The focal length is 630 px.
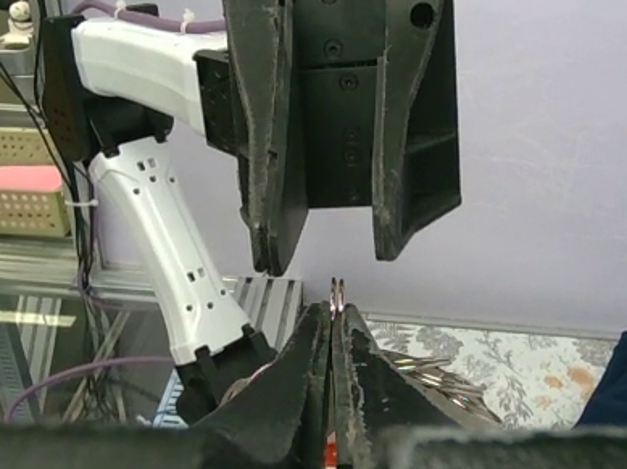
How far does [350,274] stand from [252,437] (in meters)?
0.822

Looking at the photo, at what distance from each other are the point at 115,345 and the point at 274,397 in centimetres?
74.8

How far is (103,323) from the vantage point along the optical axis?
82.1 cm

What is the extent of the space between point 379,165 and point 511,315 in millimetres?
788

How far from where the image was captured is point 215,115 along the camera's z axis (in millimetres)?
367

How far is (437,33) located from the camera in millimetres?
203

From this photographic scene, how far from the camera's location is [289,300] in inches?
34.06

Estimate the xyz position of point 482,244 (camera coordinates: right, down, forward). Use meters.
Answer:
(0.228, 0.013, 0.841)

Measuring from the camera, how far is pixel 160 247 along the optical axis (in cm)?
54.1

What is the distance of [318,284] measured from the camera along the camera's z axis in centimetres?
90.2

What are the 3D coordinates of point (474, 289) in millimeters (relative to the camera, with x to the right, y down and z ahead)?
(226, 77, 879)

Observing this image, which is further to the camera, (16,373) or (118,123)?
(16,373)

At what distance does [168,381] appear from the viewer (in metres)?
0.732

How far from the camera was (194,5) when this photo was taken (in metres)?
0.716

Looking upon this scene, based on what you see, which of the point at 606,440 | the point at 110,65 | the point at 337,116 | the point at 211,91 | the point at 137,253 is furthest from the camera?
the point at 137,253

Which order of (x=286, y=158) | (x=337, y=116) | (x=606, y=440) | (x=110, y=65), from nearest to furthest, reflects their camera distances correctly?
1. (x=606, y=440)
2. (x=286, y=158)
3. (x=337, y=116)
4. (x=110, y=65)

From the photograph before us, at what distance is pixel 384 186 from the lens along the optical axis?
16.0cm

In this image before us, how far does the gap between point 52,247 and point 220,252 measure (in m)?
0.262

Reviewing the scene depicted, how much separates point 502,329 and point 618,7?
42.0cm

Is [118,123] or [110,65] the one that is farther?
[118,123]

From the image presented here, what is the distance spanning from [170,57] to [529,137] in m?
0.499

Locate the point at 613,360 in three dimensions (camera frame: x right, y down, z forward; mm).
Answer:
(368, 154, 757)

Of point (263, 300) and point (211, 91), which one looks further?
point (263, 300)
